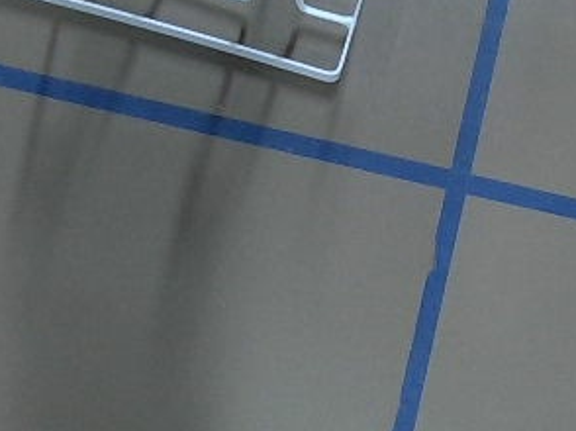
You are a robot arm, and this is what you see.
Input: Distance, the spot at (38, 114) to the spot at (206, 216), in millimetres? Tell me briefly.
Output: Measured in 3D, the distance from the spot at (38, 114) to the spot at (206, 216) is 91 millimetres.
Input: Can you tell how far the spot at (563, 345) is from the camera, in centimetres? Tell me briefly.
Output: The spot at (563, 345) appears at a camera distance of 42.1 centimetres.
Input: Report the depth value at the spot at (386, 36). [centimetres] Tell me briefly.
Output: In camera coordinates, the spot at (386, 36) has a depth of 43.0 centimetres.
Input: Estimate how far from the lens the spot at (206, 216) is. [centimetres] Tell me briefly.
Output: The distance from the camera to the spot at (206, 216) is 42.8 centimetres.
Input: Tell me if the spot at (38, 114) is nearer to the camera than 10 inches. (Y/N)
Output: N.
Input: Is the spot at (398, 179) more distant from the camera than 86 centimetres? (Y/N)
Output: N.
